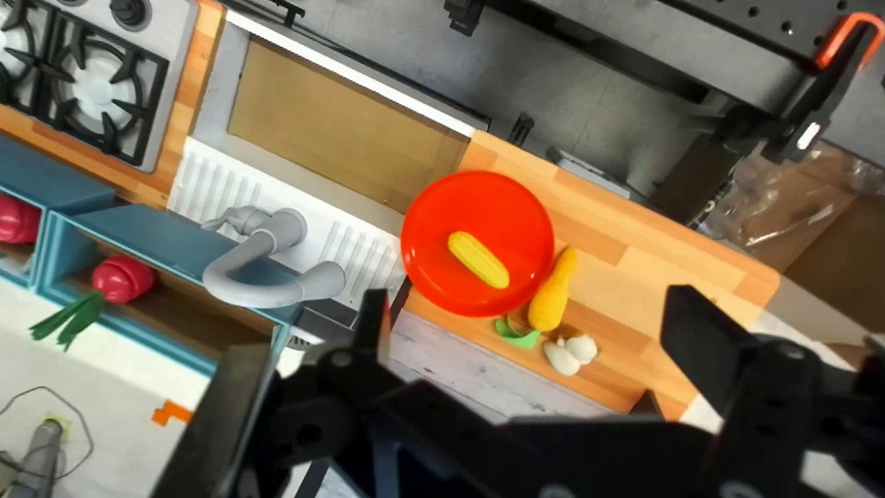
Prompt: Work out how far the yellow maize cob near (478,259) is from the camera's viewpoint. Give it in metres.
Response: 0.620

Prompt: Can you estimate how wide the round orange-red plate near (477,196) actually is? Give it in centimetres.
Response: 18.7

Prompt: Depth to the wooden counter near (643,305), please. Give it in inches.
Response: 24.9

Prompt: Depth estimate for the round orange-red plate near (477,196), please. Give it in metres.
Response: 0.611

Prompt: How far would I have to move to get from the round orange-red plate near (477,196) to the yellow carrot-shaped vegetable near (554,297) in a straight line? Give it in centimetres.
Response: 15.2

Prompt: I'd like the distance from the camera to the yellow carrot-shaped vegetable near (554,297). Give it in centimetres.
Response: 61.1

